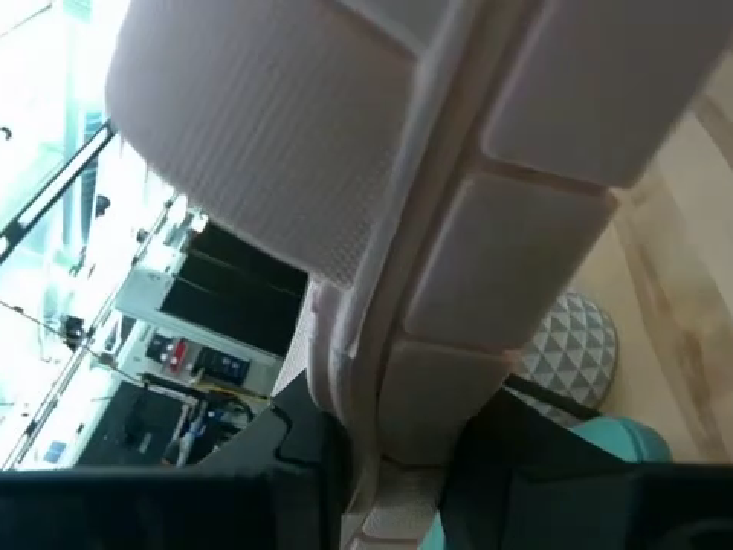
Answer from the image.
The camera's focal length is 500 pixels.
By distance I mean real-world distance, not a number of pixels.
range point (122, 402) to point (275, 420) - 3.14 m
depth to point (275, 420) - 0.07 m
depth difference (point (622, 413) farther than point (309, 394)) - 0.31 m
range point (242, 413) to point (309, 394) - 3.18 m
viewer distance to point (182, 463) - 2.79 m
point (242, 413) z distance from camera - 3.05 m
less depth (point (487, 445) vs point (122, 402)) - point (487, 445)
